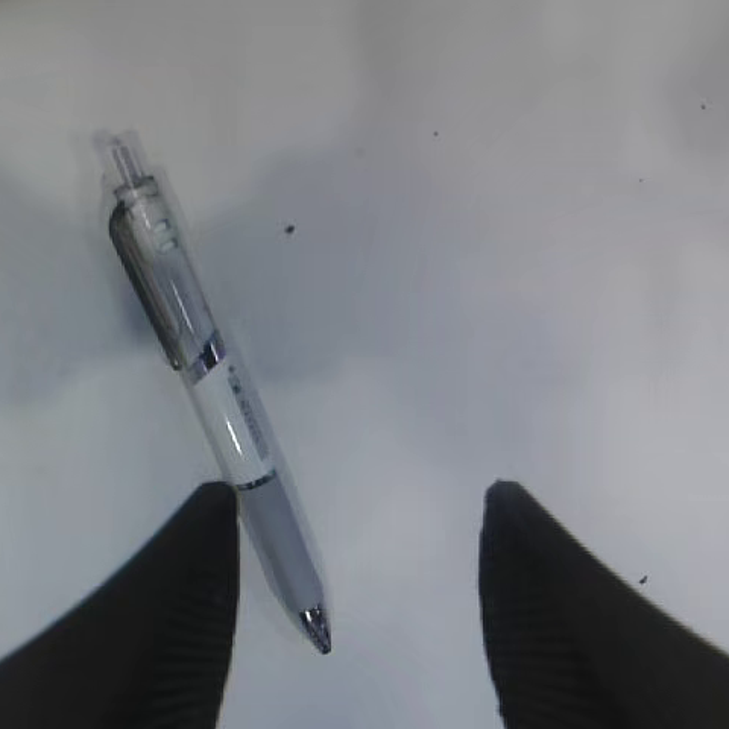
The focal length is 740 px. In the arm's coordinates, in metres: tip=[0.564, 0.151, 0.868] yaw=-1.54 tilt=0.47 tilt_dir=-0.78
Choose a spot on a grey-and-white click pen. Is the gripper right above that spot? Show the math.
Grey-and-white click pen: at (217, 403)
Spot straight below the gripper: (251, 444)
Offset right in the image ≈ -0.009 m
Offset up in the image ≈ 0.011 m
Image right, in the arm's axes = (cos(yaw), sin(yaw)) = (cos(-1.54), sin(-1.54)) = (0.031, -1.000)
Image up, in the arm's axes = (-sin(yaw), cos(yaw)) = (1.000, 0.031)
Move = offset right * image right + offset up * image up = -0.009 * (0.031, -1.000) + 0.011 * (1.000, 0.031) = (0.011, 0.009) m
Target = tip + move = (0.564, 0.151) + (0.011, 0.009) = (0.575, 0.160) m
Distance to move = sqrt(0.011^2 + 0.009^2) = 0.014 m
Lined up (within 0.02 m)? 0.014 < 0.02, so yes
